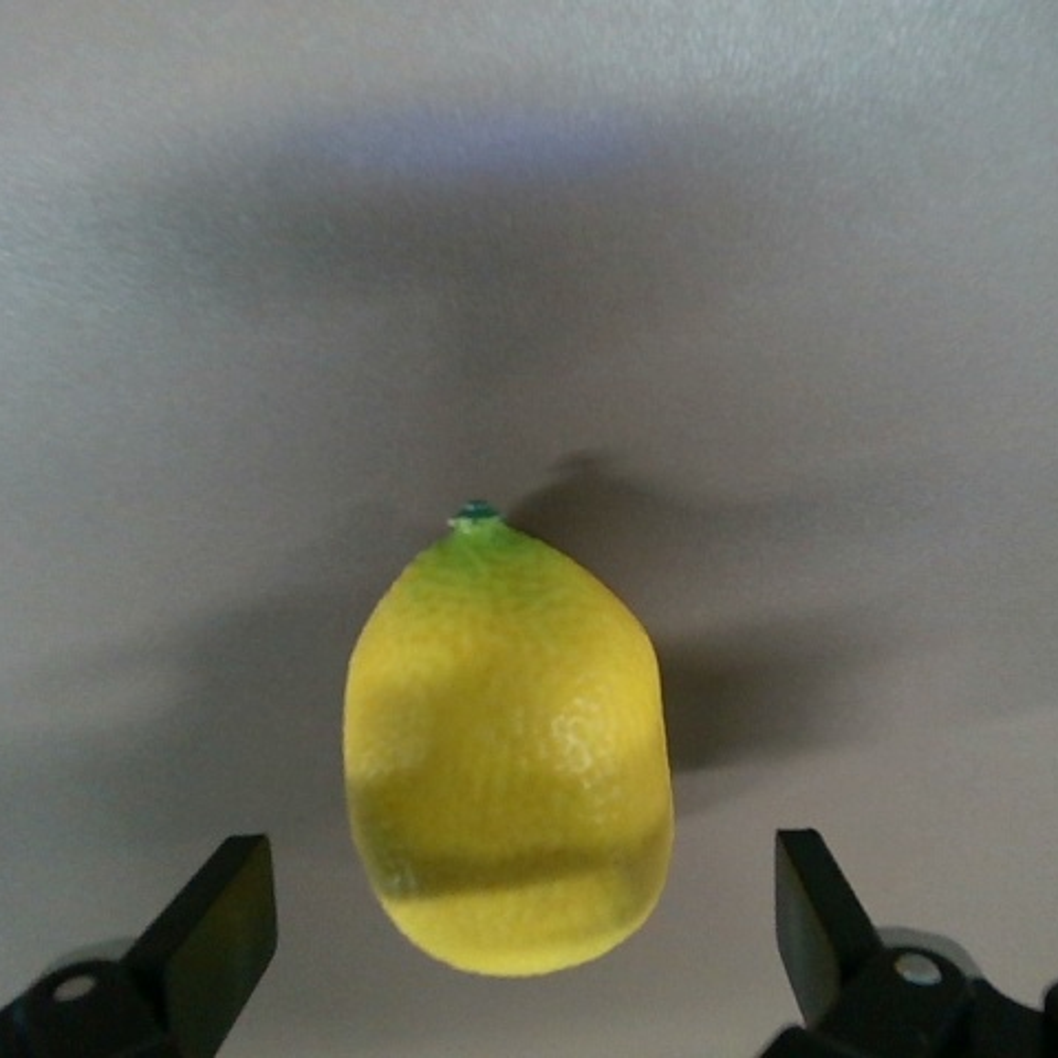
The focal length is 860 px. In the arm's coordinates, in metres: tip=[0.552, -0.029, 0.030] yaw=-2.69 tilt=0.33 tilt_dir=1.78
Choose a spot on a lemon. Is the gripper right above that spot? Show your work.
Lemon: at (508, 750)
Where the gripper would land: (526, 843)
Error right in the image ~ 0.001 m
Error up in the image ~ 0.036 m
Image right, in the arm's axes = (cos(yaw), sin(yaw)) = (cos(-2.69), sin(-2.69)) = (-0.900, -0.436)
Image up, in the arm's axes = (-sin(yaw), cos(yaw)) = (0.436, -0.900)
Move = error right * image right + error up * image up = 0.001 * (-0.900, -0.436) + 0.036 * (0.436, -0.900) = (0.015, -0.033) m
Target = tip + move = (0.552, -0.029) + (0.015, -0.033) = (0.567, -0.062) m
Length of the move = sqrt(0.015**2 + (-0.033)**2) = 0.036 m
Lined up (within 0.02 m)? 0.036 >= 0.02, so no
